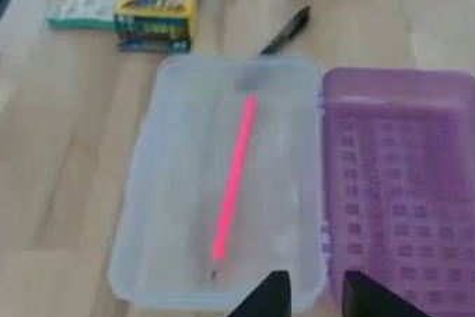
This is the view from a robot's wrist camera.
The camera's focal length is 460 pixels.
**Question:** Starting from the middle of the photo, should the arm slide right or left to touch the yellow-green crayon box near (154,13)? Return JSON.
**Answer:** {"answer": "left"}

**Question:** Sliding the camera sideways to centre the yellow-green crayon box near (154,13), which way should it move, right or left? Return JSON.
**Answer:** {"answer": "left"}

